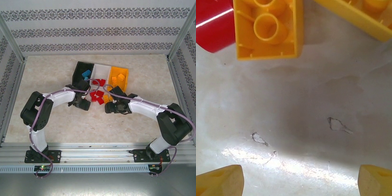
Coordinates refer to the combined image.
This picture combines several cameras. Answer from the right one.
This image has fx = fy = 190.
<question>Estimate the straight-line distance from the gripper tips to the upturned orange brick at (267, 23). (in inches)</question>
<answer>around 3.1 in</answer>
